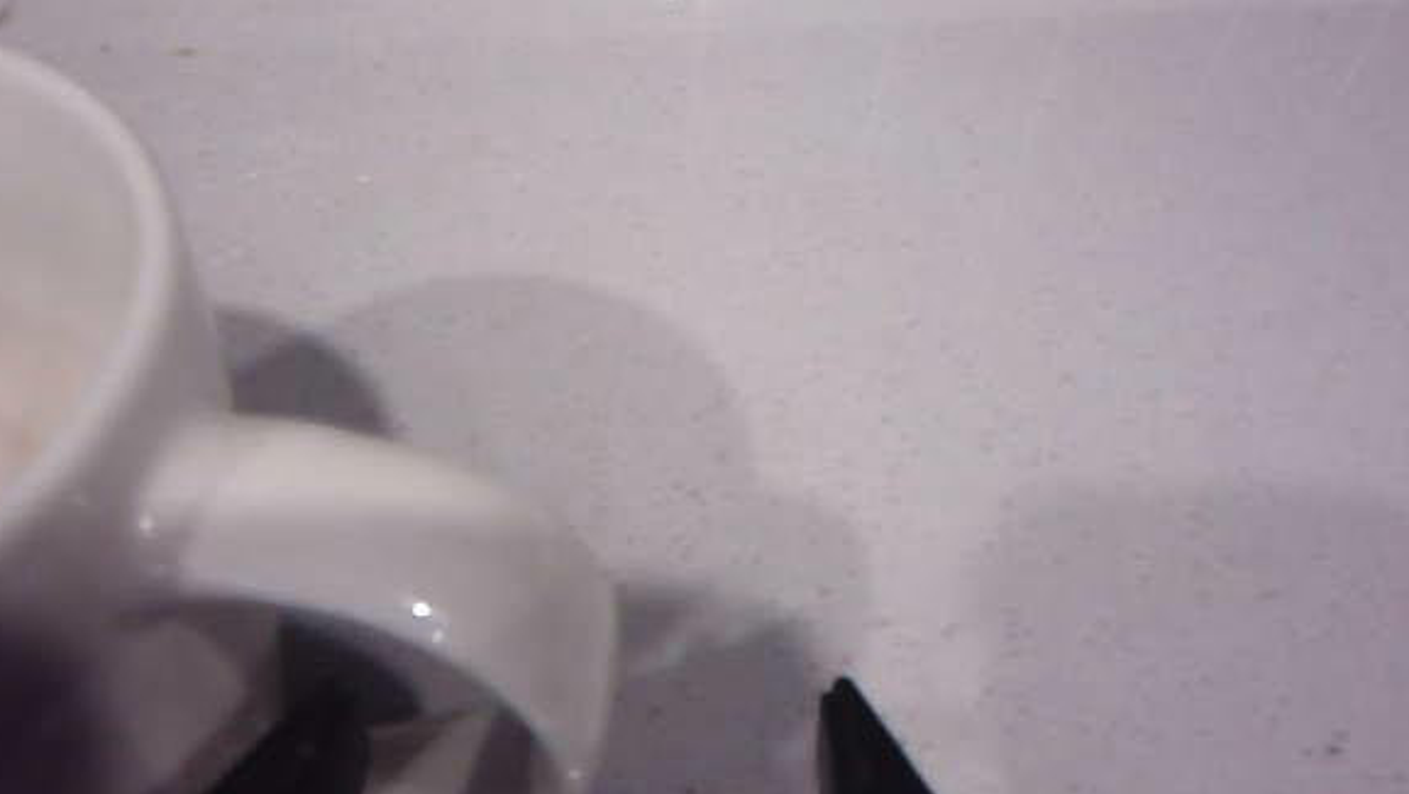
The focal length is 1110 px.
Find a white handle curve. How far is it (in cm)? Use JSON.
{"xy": [321, 521], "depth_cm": 9.3}
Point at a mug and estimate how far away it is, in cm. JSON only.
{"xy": [118, 536], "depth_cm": 8.6}
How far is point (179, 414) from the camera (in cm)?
9.3
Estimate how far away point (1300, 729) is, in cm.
17.0
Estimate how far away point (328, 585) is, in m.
0.092
